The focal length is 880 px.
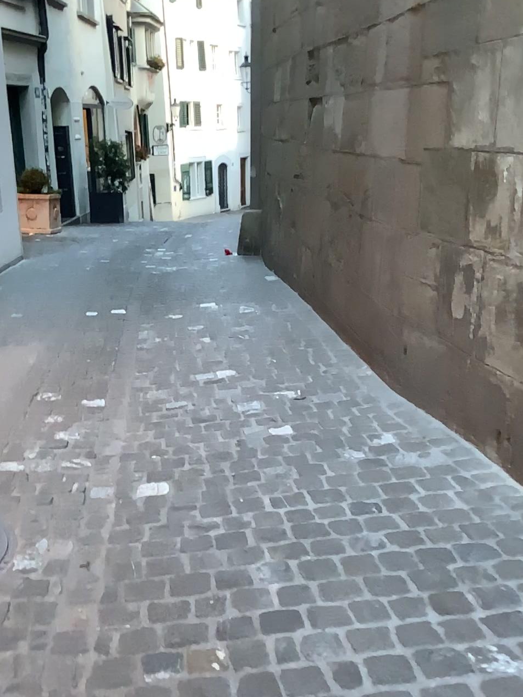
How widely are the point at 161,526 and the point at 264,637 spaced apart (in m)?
0.71

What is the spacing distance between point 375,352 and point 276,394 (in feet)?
2.09

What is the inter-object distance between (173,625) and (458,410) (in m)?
1.56

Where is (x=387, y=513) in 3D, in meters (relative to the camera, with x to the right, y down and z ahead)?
(0.38, 0.50, 2.69)

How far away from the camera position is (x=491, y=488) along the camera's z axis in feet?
9.27

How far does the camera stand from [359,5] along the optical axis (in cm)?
449

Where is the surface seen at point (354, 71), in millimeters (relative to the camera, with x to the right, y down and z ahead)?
(473, -1403, 4574)

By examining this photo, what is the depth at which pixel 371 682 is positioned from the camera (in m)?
1.90

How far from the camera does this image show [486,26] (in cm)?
302

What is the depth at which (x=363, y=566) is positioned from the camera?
239 cm

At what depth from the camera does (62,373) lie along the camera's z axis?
437cm

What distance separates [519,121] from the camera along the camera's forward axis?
9.26 ft

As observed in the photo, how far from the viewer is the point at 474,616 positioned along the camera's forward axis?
6.97 ft

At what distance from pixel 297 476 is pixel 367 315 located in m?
1.58

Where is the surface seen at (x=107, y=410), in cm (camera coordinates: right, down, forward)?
(-67, 27, 381)

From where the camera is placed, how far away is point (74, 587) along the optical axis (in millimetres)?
2361
